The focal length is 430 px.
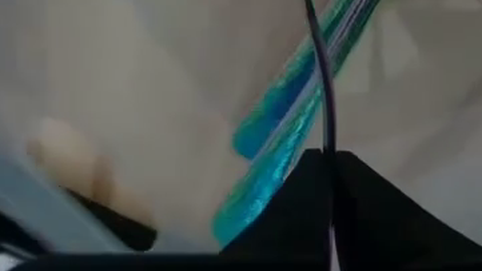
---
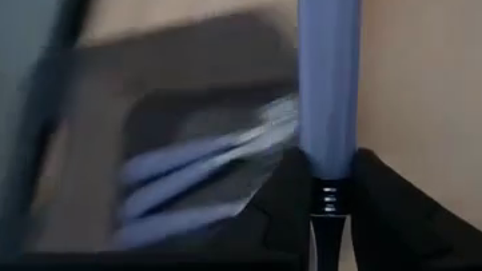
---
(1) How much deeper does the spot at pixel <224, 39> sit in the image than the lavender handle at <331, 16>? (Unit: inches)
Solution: Something like 5.8 inches.
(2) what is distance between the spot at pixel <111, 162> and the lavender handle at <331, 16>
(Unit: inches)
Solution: Roughly 10.9 inches.
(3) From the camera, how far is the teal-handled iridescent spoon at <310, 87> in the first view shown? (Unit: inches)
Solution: 6.4 inches from the camera.
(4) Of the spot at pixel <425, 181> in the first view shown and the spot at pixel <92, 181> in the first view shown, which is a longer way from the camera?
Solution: The spot at pixel <92, 181> in the first view shown lies farther out.
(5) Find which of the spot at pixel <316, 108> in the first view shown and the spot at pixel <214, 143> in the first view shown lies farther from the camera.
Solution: That would be the spot at pixel <214, 143> in the first view shown.
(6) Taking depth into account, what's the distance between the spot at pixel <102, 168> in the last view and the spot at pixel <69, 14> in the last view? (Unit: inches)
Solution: Estimated: 6.3 inches.
